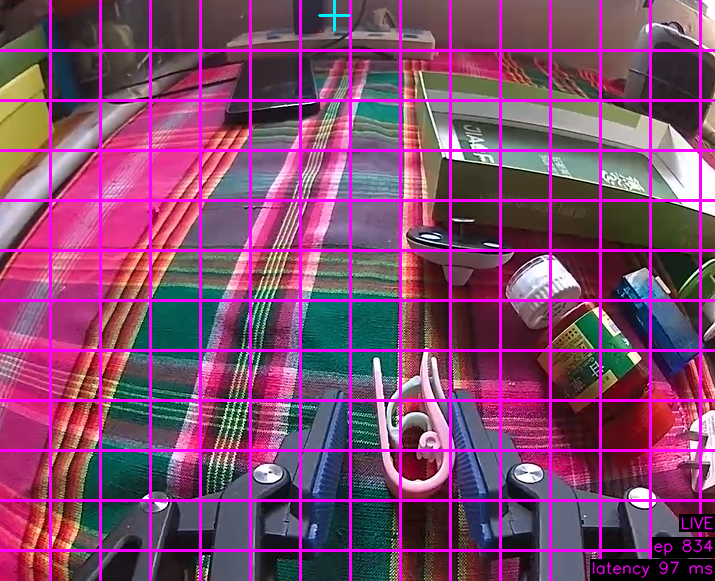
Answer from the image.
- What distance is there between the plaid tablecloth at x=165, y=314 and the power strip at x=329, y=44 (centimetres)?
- 37.6 centimeters.
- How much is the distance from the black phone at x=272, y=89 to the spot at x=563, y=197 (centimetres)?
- 25.4 centimeters.
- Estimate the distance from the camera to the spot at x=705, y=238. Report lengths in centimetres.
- 16.8 centimeters.
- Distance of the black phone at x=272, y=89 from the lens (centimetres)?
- 29.6 centimeters.
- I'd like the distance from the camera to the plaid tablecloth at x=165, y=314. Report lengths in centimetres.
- 15.6 centimeters.
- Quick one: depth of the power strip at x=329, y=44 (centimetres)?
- 38.2 centimeters.
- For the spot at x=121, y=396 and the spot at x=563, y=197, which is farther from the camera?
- The spot at x=563, y=197.
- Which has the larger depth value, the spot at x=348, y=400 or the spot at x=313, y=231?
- The spot at x=313, y=231.
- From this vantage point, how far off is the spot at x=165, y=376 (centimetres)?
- 13.7 centimeters.
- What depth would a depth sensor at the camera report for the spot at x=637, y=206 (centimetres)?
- 16.2 centimeters.
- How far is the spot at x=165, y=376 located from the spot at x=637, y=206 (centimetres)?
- 24.0 centimeters.
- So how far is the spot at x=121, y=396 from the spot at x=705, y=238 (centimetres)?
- 32.8 centimeters.
